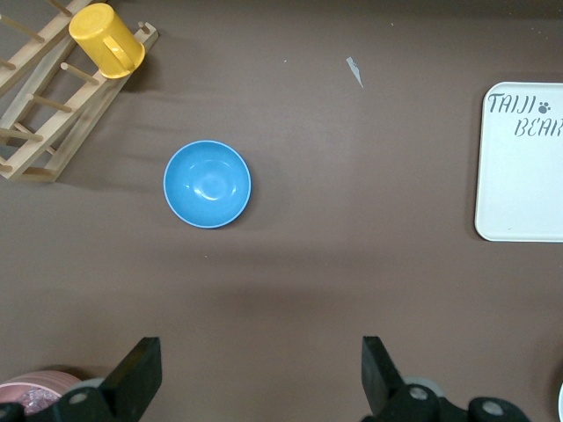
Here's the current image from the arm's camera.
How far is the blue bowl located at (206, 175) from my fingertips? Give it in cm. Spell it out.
forty-three centimetres
